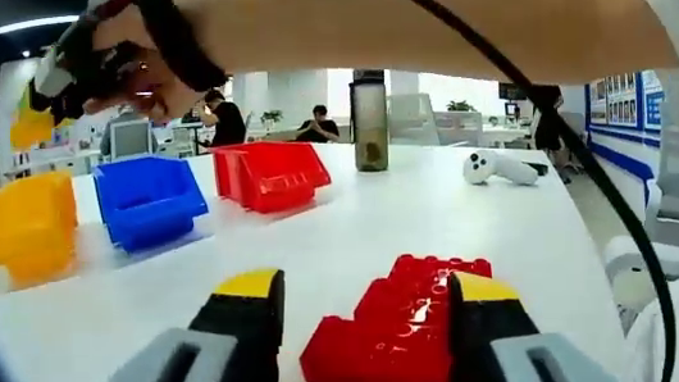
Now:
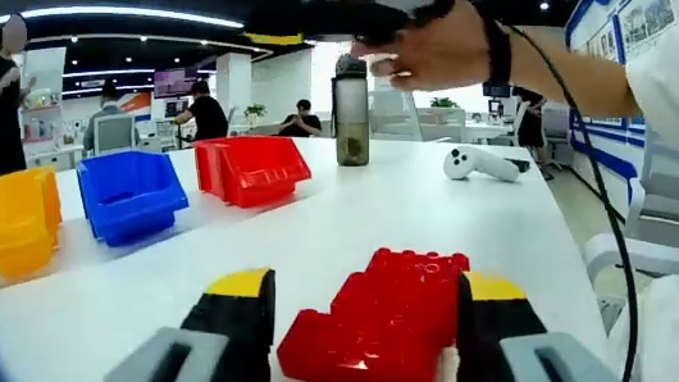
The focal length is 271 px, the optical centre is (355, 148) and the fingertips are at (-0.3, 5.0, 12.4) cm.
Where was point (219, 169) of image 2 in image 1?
[238, 175]
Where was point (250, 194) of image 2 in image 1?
[269, 199]
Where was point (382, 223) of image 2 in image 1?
[402, 229]
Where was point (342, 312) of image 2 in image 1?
[365, 318]
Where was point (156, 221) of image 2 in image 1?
[175, 226]
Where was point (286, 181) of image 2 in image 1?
[305, 186]
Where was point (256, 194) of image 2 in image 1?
[276, 199]
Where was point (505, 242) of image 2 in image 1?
[525, 247]
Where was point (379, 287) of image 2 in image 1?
[402, 293]
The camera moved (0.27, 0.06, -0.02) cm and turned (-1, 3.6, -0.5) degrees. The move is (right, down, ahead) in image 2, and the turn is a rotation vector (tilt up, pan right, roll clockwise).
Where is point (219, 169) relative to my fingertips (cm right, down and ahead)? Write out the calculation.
In image 1: (238, 175)
Lens distortion: small
With the camera's turn undone = (238, 175) rotated by (1, -3.6, 0.5) degrees = (217, 170)
Disparity in x = 217 - 219 = -2 px, too small to triangulate
Depth by eye ≈ 32.1 cm
Right of the camera ≈ -17.7 cm
Down from the camera ≈ 2.7 cm
From the fingertips = (right, down, depth) - fingertips = (-17.7, 2.7, 32.1) - (-0.3, 5.0, 12.4) = (-17.4, -2.3, 19.7) cm
Is that point where the fingertips would close? no
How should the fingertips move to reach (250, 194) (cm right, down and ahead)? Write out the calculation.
In image 1: (269, 199)
Lens distortion: small
With the camera's turn undone = (269, 199) rotated by (1, -3.6, 0.5) degrees = (250, 194)
Disparity in x = 250 - 250 = 0 px, too small to triangulate
Depth by eye ≈ 31.2 cm
Right of the camera ≈ -12.9 cm
Down from the camera ≈ 5.6 cm
From the fingertips = (right, down, depth) - fingertips = (-12.9, 5.6, 31.2) - (-0.3, 5.0, 12.4) = (-12.6, 0.6, 18.8) cm
Is that point where the fingertips would close? no
